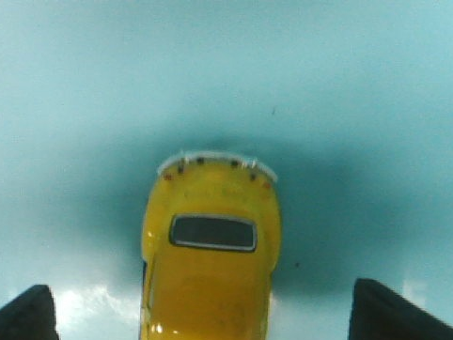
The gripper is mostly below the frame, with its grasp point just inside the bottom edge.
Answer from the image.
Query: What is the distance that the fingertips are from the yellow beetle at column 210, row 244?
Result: 3.3 cm, roughly.
